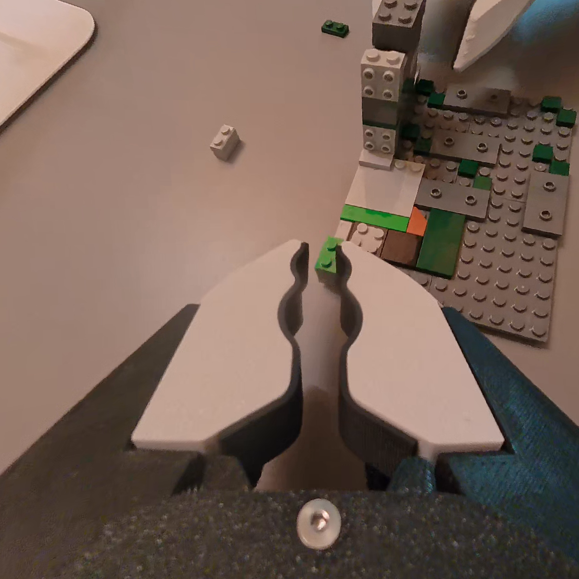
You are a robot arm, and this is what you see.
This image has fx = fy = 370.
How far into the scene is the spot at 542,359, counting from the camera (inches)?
5.6 inches.
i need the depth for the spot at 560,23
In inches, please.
7.5 inches.
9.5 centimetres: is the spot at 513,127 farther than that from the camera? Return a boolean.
True
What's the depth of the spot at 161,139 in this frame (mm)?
225 millimetres.
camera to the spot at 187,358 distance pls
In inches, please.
3.2 inches.
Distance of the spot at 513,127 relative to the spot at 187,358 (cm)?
19.0 centimetres.
